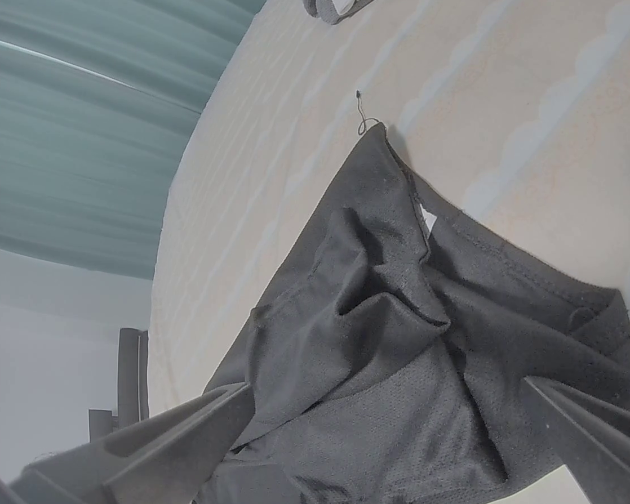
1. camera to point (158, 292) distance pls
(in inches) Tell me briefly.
The distance from the camera to point (158, 292) is 39.0 inches.
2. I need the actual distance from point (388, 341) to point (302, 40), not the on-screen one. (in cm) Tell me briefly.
The actual distance between point (388, 341) and point (302, 40) is close to 43.3 centimetres.
